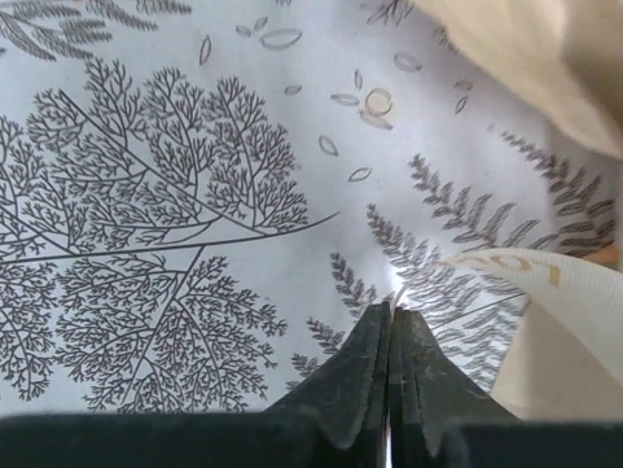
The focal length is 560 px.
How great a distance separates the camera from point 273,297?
0.551 ft

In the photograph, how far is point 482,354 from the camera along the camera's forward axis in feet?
0.557

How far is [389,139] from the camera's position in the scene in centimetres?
16.3

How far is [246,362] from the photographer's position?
0.170 metres

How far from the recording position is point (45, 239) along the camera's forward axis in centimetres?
16.6

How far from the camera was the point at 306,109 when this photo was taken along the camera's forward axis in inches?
6.38

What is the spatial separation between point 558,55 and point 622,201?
0.141ft

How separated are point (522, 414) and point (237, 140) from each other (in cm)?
12.1

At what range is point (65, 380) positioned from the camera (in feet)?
0.560

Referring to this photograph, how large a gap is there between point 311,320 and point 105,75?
0.288 feet

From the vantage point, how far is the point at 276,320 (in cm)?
16.9

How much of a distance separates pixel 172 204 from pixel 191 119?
24 millimetres

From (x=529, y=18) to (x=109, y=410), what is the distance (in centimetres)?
15.8

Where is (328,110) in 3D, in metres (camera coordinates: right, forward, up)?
(0.005, 0.162, 0.035)

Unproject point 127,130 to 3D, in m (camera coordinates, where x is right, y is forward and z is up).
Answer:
(-0.049, 0.163, 0.028)

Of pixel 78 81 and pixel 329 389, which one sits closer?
pixel 329 389

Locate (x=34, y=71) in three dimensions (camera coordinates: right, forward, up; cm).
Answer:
(-7.2, 16.2, 4.3)

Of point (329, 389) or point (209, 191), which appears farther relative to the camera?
point (209, 191)

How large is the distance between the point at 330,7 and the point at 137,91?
0.058 metres

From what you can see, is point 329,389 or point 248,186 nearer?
point 329,389

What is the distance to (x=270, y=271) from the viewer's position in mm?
167
